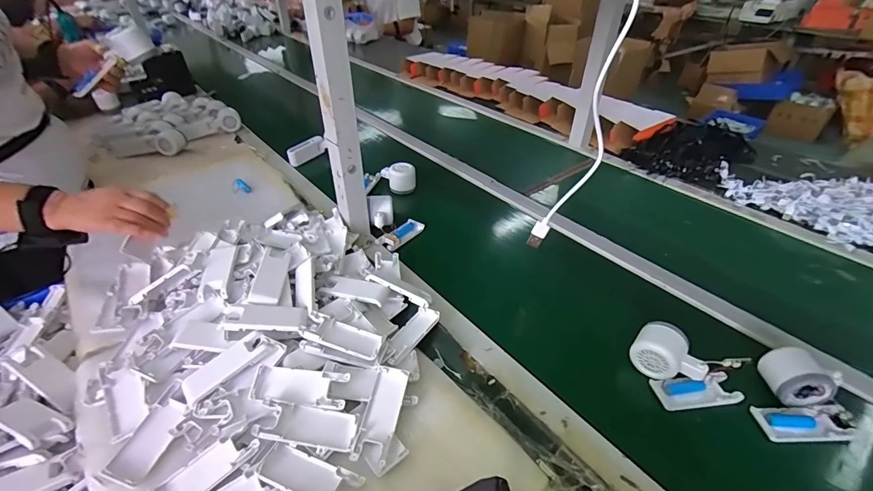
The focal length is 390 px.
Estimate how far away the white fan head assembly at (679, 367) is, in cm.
49.8
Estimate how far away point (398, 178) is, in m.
0.872
